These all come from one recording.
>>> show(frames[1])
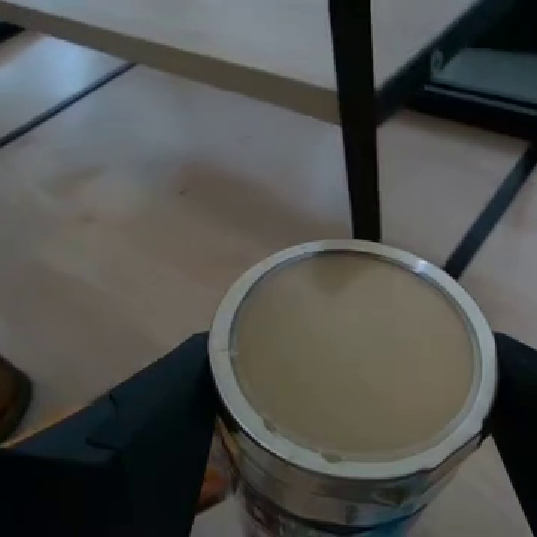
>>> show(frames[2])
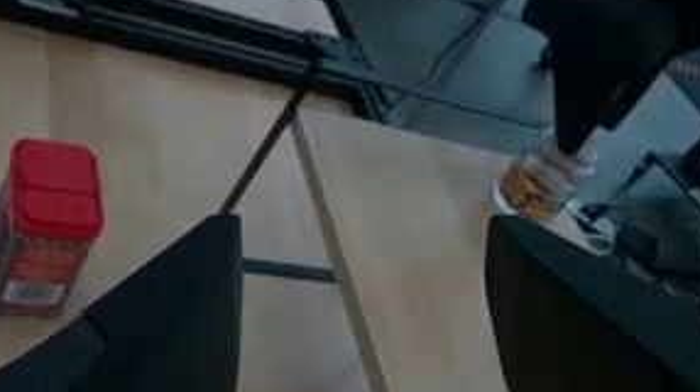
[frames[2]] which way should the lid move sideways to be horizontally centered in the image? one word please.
right
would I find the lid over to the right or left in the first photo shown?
right
